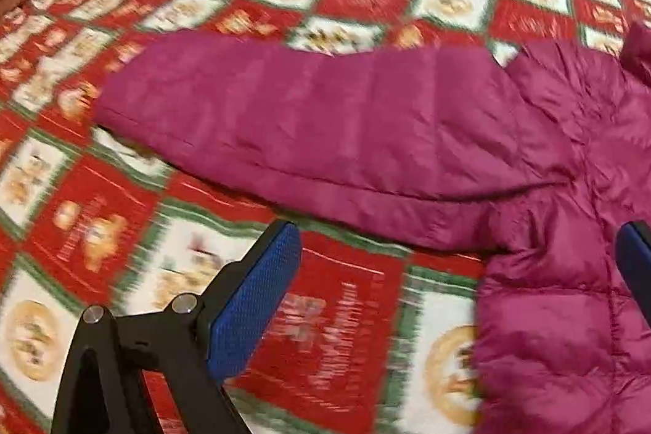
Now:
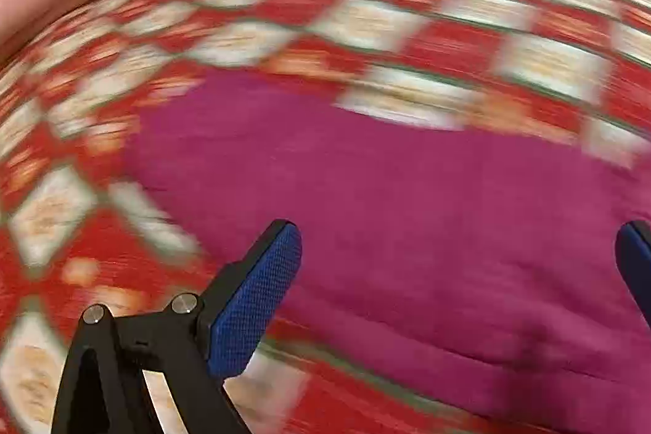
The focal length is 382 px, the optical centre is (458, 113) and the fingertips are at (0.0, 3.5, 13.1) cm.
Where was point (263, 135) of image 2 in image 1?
[218, 71]
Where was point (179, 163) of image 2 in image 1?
[146, 106]
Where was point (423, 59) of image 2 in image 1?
[339, 11]
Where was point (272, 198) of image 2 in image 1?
[231, 116]
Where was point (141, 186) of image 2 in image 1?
[111, 133]
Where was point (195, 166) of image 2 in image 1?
[160, 106]
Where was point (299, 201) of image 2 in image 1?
[254, 114]
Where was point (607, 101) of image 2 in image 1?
[496, 29]
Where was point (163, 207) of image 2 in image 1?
[134, 144]
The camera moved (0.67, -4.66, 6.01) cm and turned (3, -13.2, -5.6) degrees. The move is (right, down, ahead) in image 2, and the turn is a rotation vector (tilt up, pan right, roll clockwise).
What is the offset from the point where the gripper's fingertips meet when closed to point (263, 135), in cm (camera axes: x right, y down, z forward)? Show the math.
Same point in image 1: (218, 71)
Lens distortion: too large to triangulate
Depth by eye ≈ 20.6 cm
Right of the camera ≈ -11.6 cm
Down from the camera ≈ 1.3 cm
From the fingertips = (right, down, depth) − fingertips = (-11.6, 1.3, 20.6) − (0.0, 3.5, 13.1) = (-11.6, -2.2, 7.5) cm
Between the fingers? no
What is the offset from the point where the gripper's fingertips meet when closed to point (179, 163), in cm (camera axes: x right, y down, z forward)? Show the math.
Same point in image 1: (146, 106)
Lens distortion: too large to triangulate
Depth by eye ≈ 18.1 cm
Right of the camera ≈ -16.5 cm
Down from the camera ≈ 3.0 cm
From the fingertips = (right, down, depth) − fingertips = (-16.5, 3.0, 18.1) − (0.0, 3.5, 13.1) = (-16.5, -0.5, 5.0) cm
Between the fingers? no
